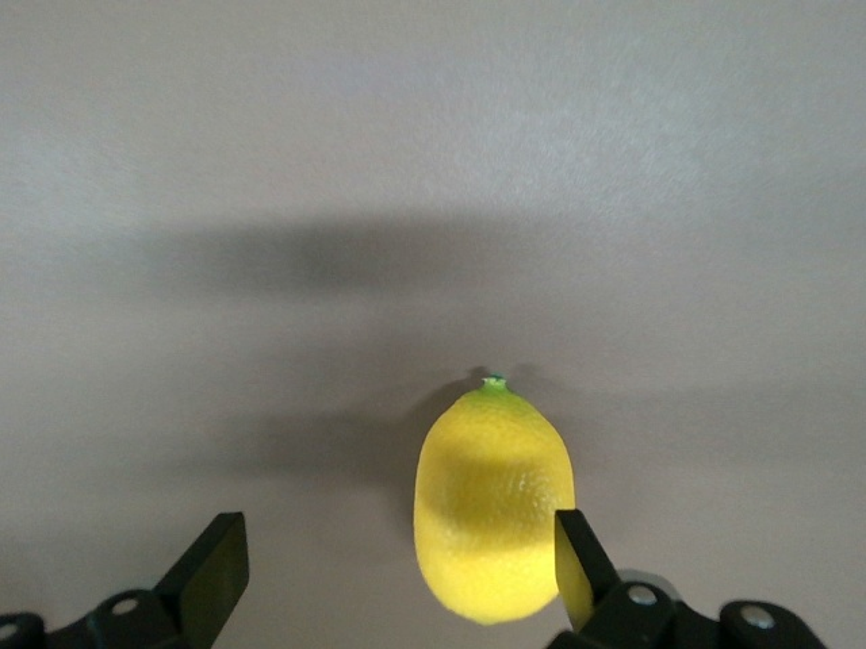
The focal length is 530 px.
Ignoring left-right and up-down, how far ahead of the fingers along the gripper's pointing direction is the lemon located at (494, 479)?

1.2 centimetres

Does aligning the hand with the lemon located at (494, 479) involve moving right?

yes

